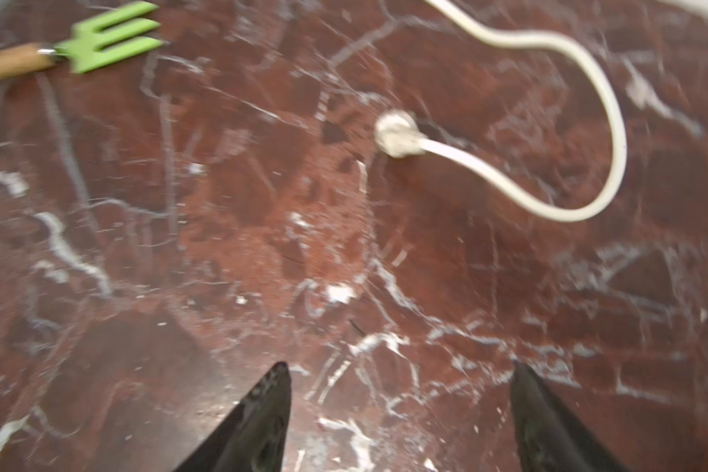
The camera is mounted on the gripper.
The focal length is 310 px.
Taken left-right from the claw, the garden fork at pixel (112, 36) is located 31 centimetres left.
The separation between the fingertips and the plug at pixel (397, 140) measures 19 centimetres.
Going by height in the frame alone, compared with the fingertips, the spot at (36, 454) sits lower.
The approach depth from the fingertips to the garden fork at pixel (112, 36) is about 31 centimetres.
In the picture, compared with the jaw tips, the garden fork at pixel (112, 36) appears higher.
